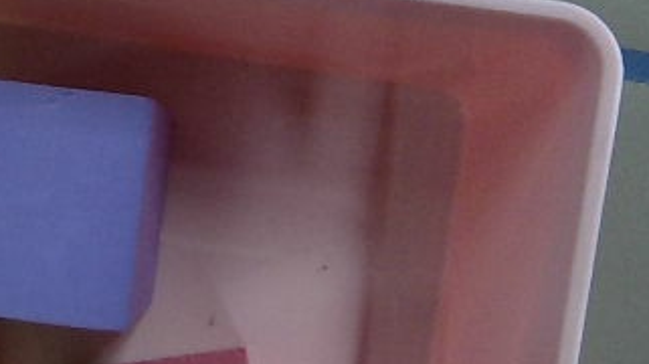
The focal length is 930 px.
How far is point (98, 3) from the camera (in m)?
0.258
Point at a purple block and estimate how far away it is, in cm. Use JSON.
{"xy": [39, 180], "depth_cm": 24.5}
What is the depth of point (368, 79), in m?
0.301
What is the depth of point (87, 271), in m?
0.243
